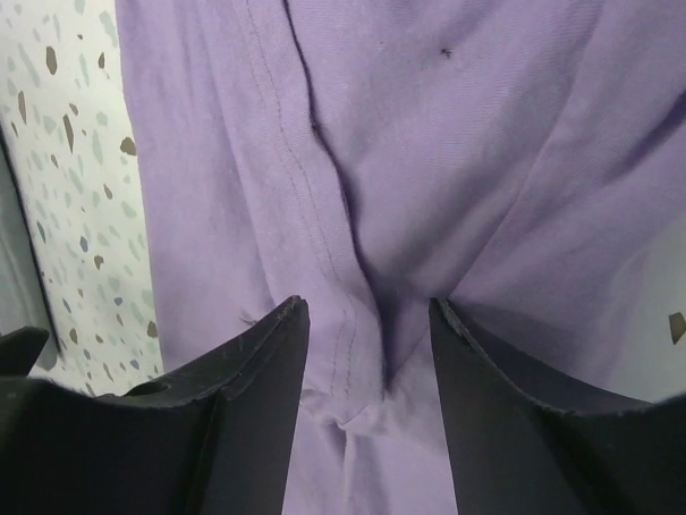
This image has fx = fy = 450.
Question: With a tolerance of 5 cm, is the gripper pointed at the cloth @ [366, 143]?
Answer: Yes.

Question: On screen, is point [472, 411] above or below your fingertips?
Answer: Below.

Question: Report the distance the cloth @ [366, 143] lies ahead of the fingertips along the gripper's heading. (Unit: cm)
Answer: 3.4 cm.

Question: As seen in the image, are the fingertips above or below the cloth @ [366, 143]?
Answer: Below.

